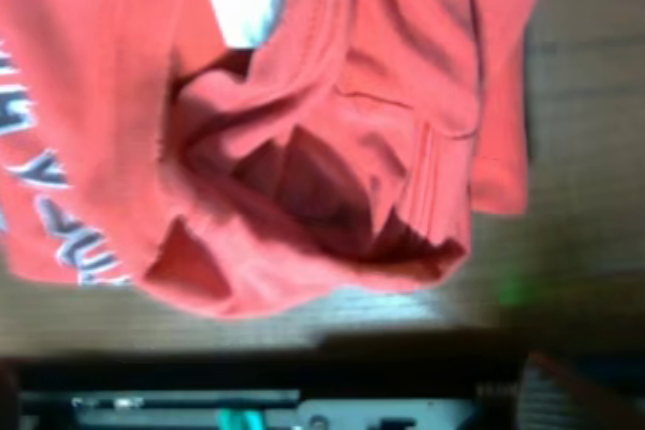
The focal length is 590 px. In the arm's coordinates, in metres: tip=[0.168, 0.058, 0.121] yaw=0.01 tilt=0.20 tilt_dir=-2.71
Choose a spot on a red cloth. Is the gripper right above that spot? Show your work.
Red cloth: pixel (256, 180)
Spot straight below the gripper: (330, 123)
Gap right in the picture ≈ -0.025 m
Gap up in the picture ≈ -0.025 m
Picture right, in the arm's axes = (cos(yaw), sin(yaw)) = (cos(0.01), sin(0.01)) = (1.000, 0.010)
Picture up, in the arm's axes = (-sin(yaw), cos(yaw)) = (-0.010, 1.000)
Move = gap right × picture right + gap up × picture up = -0.025 × (1.000, 0.010) + (-0.025) × (-0.010, 1.000) = (-0.025, -0.025) m
New position = tip + move = (0.168, 0.058) + (-0.025, -0.025) = (0.143, 0.033) m
Distance to move = √((-0.025)² + (-0.025)²) = 0.035 m
Lined up (within 0.02 m)? 0.035 ≥ 0.02, so no
